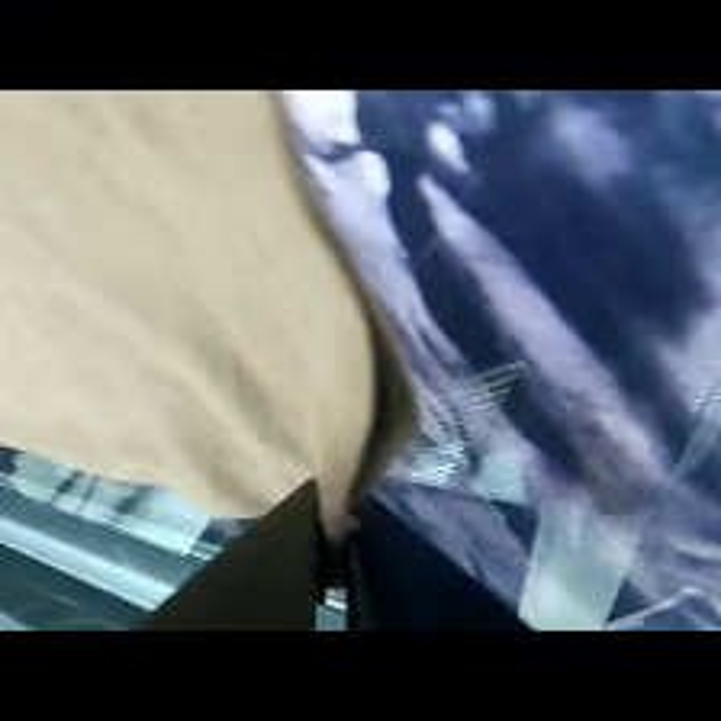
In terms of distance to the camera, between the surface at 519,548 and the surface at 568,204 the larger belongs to the surface at 519,548.
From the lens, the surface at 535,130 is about 103 mm away.
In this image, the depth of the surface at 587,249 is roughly 113 mm.
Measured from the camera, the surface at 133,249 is 166 mm away.
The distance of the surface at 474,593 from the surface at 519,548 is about 76 mm.
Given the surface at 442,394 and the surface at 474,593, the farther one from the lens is the surface at 442,394.
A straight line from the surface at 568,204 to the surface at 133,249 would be 97 mm long.
